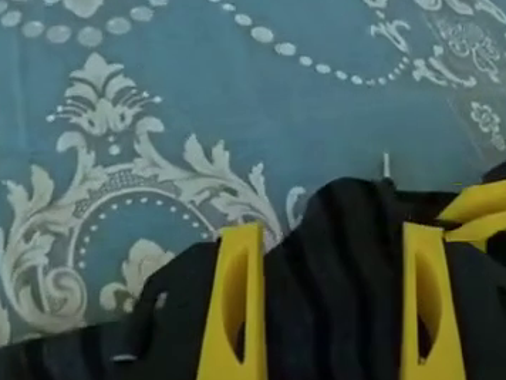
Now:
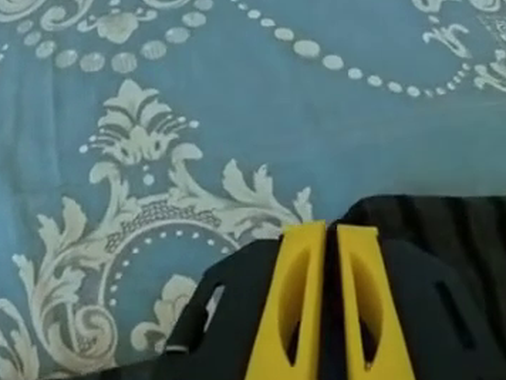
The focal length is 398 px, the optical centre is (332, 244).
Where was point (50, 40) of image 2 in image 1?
[16, 10]
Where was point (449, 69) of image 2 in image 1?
[391, 61]
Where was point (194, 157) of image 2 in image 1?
[156, 130]
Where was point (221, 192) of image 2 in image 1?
[182, 163]
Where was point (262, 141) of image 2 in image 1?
[219, 118]
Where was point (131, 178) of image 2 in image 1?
[97, 148]
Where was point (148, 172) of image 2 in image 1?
[114, 143]
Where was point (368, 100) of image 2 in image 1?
[316, 86]
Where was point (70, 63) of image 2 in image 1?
[36, 34]
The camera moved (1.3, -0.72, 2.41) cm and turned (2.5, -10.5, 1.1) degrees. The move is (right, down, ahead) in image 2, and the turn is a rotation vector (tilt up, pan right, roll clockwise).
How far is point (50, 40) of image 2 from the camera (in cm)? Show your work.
In image 1: (16, 10)
Lens distortion: too large to triangulate
Depth by eye ≈ 21.2 cm
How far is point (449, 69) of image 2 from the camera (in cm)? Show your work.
In image 1: (391, 61)
Lens distortion: too large to triangulate
Depth by eye ≈ 27.1 cm
